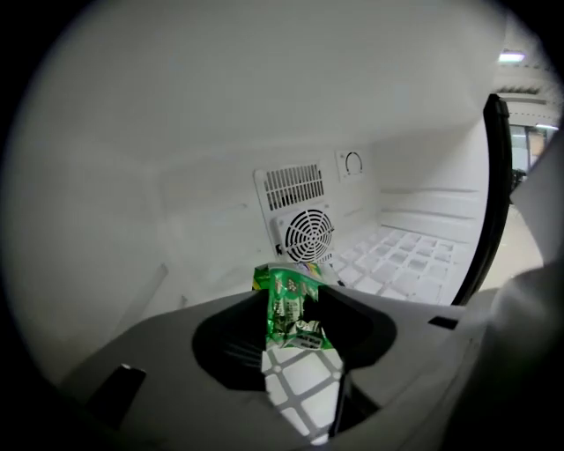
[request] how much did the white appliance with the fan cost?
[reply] Can't tell from the photo.
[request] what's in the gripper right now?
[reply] A shiny green packet.
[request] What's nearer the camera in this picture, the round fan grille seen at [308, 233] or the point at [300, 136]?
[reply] The point at [300, 136].
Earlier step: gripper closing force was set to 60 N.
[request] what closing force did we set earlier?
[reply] The closing force was set to 60 N.
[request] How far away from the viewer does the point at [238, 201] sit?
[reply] Roughly 0.137 m.
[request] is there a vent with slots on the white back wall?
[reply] Yes, there's a slotted vent on the back wall.
